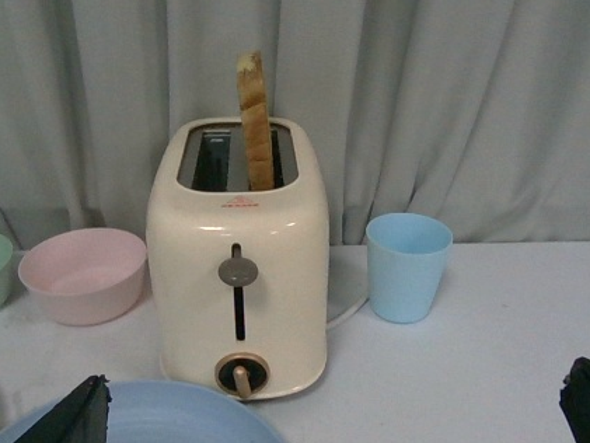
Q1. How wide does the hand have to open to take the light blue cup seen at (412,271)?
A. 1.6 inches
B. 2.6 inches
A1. B

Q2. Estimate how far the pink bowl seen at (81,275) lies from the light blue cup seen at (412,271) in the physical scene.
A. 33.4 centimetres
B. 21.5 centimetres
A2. A

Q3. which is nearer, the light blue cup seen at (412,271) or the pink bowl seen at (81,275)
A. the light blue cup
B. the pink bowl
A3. A

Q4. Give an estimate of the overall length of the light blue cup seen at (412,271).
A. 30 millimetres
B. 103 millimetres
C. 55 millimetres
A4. B

